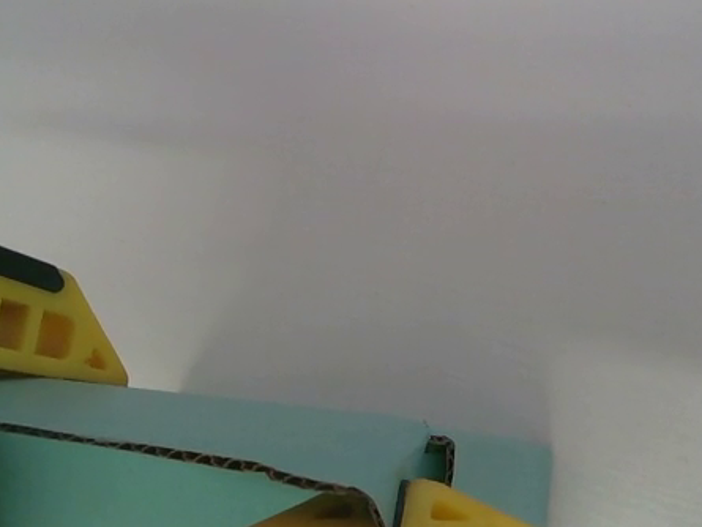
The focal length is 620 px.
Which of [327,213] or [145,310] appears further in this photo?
[145,310]

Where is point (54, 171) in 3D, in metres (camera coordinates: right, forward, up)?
(-0.153, 0.331, 0.048)

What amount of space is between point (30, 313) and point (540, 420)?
0.495ft

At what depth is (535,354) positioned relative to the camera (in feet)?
0.66

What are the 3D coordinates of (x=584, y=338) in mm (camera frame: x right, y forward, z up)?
(76, 195, -24)

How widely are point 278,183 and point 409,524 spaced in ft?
0.67

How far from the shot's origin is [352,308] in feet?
0.77

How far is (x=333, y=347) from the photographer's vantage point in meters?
0.23

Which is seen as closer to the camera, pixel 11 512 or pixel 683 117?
pixel 11 512

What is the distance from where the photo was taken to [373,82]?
0.26 meters

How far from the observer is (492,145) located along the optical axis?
0.23 metres

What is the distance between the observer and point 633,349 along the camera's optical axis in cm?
18.8

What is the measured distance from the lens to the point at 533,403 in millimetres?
197

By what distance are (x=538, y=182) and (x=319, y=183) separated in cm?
8.9

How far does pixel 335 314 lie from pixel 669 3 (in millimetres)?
162

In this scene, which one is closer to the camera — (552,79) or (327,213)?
(552,79)

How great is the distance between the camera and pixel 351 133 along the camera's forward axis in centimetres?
25.4

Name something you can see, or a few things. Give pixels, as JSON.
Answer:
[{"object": "box", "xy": [123, 493]}]
